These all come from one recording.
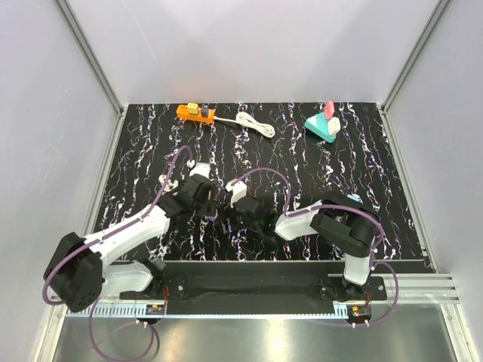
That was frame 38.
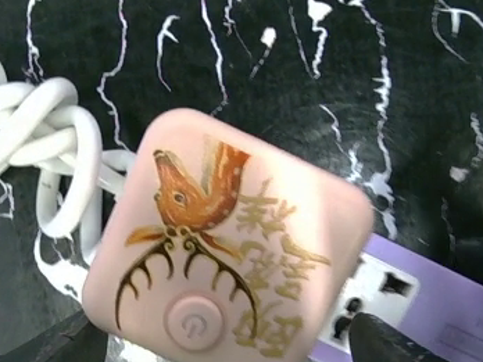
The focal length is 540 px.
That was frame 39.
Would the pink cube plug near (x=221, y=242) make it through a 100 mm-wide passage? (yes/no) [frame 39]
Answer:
yes
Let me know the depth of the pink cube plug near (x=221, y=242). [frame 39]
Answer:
123 mm
